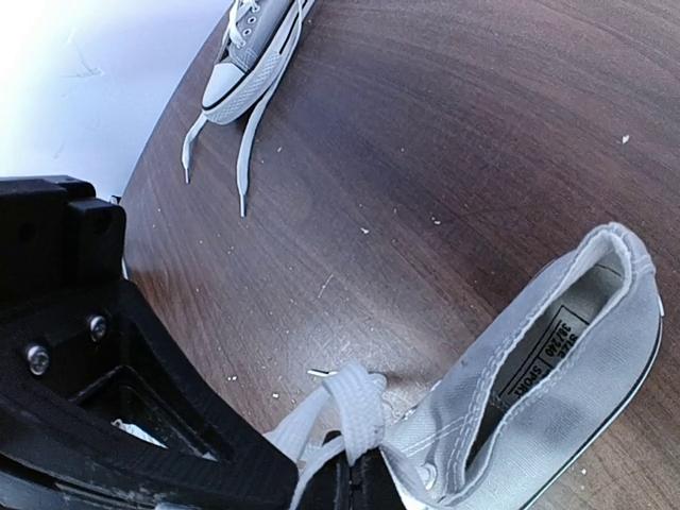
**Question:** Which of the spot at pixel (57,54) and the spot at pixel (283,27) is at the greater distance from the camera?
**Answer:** Comparing how far the spot at pixel (57,54) and the spot at pixel (283,27) are from the camera, the farther is the spot at pixel (57,54).

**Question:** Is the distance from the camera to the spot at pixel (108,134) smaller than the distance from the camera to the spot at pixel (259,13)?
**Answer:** no

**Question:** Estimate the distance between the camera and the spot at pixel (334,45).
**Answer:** The spot at pixel (334,45) is at a depth of 284 mm.

